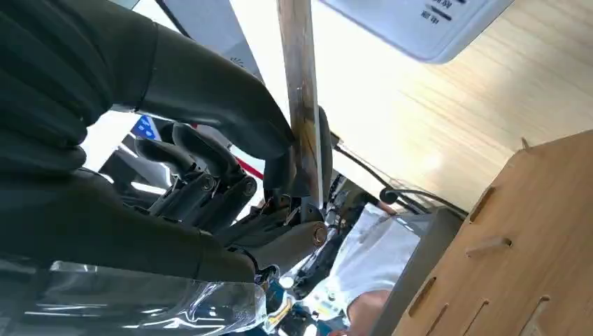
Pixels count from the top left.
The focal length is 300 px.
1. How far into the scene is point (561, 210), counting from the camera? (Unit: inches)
4.6 inches
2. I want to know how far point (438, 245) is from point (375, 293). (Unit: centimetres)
63.2 centimetres
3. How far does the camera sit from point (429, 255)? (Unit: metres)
0.326 metres
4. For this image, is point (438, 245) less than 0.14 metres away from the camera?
No
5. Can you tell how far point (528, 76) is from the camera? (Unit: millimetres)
128 millimetres
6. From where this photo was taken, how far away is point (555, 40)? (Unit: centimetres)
10.8 centimetres
